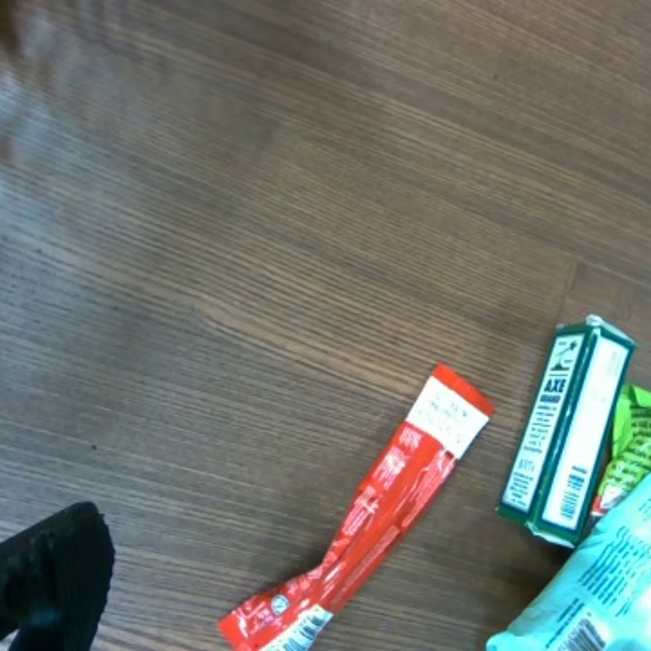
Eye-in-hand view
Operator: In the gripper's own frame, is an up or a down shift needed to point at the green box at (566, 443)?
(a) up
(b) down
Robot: b
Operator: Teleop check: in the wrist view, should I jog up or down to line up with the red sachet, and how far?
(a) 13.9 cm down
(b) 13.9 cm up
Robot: a
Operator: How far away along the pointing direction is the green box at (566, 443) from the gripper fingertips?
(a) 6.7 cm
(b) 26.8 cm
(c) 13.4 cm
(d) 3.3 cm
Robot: c
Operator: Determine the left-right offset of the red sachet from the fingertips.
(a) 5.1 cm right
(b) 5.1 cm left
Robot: b
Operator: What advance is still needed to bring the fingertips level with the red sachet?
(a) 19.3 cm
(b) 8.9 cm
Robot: b
